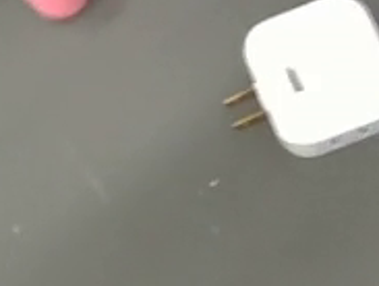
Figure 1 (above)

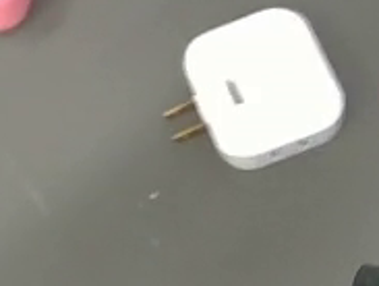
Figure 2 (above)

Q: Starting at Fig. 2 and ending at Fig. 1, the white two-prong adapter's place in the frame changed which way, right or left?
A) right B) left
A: A
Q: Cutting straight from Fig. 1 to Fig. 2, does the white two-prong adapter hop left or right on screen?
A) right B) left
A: B
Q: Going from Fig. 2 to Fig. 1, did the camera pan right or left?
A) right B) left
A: B
